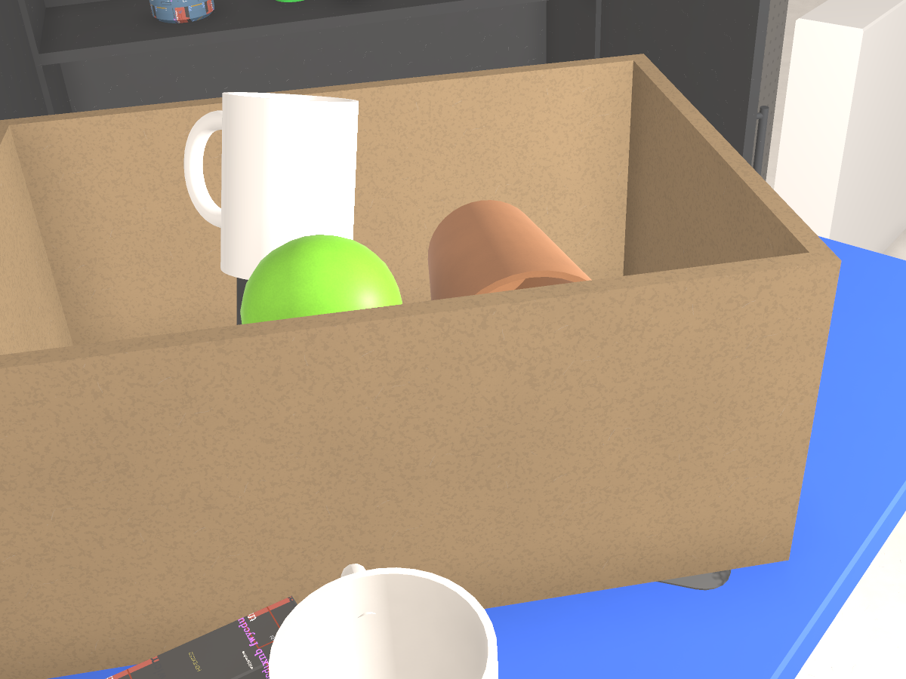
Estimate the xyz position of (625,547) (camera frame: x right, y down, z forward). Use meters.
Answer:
(0.081, 0.098, 0.511)

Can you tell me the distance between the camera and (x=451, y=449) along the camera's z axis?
46.1cm

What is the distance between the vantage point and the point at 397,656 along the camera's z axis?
1.345 feet

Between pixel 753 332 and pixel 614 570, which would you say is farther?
pixel 614 570

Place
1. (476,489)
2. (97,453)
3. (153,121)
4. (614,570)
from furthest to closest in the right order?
1. (153,121)
2. (614,570)
3. (476,489)
4. (97,453)

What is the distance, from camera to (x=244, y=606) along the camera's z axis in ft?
1.612

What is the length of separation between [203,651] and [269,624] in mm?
27

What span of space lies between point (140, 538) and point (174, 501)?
0.025m

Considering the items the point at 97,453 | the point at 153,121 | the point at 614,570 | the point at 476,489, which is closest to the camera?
the point at 97,453

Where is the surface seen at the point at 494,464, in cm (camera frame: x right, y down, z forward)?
(1.8, 5.4, 47.0)

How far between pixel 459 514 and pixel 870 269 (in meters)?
0.424

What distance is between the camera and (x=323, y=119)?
1.711ft

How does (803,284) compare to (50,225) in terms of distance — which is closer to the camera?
(803,284)

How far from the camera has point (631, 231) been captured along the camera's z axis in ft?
2.284

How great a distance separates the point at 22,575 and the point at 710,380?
30.5cm

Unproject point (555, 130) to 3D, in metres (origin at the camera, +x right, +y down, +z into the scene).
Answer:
(0.063, -0.128, 0.663)

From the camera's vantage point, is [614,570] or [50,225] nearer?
[614,570]

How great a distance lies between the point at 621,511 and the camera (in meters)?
0.498

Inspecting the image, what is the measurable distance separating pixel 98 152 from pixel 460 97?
21.2 cm

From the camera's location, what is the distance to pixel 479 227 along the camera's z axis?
0.520 metres

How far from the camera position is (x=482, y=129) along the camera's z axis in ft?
2.147

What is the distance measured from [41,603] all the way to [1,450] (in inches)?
3.35

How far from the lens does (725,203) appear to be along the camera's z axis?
0.531 m
